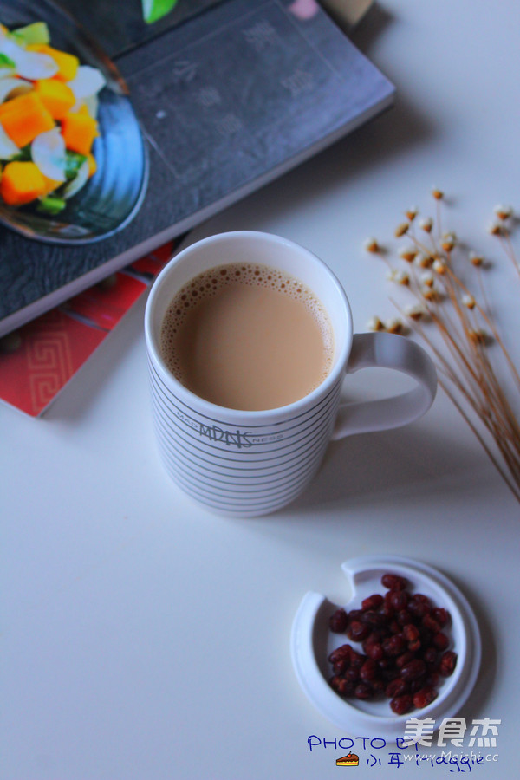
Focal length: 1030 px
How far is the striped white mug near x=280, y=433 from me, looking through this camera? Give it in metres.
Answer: roughly 0.398 m
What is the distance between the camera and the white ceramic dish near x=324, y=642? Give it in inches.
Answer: roughly 18.0 in
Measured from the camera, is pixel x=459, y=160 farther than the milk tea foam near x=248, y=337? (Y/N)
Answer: Y
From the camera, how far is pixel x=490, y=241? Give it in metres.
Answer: roughly 0.542 m
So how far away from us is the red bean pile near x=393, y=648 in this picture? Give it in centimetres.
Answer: roughly 44.7 cm
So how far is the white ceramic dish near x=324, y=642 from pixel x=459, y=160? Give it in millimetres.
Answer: roughly 268 mm
